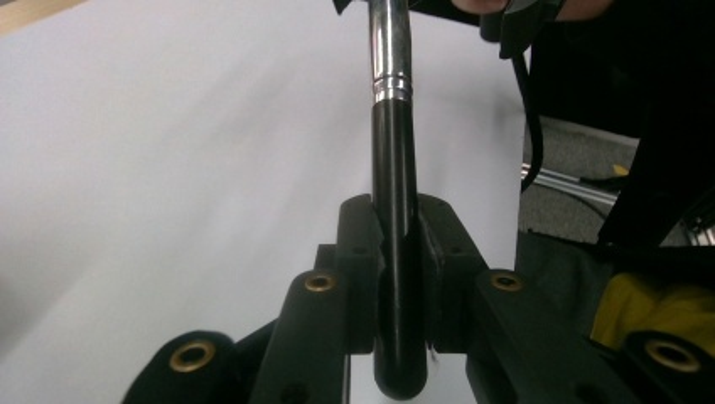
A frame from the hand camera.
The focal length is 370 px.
Query: Which of the spot at (113, 128) and the spot at (435, 320) is at the greater distance from the camera?
Result: the spot at (113, 128)
Query: I'd like to know which is nearer the camera: the spot at (498, 150) or the spot at (203, 212).
Result: the spot at (203, 212)
Query: Tell me how far it is between the spot at (203, 212) and the spot at (474, 63). Report lengths in millimeters.
Result: 331 mm
Query: Does the spot at (474, 63) lie beyond 200 mm of the camera?
Result: yep
Query: Range to the spot at (139, 36) (millimeters)?
Result: 375 mm
Query: Tell me the distance from the camera to the spot at (43, 317). Report lengths in millimeters.
Result: 187 mm
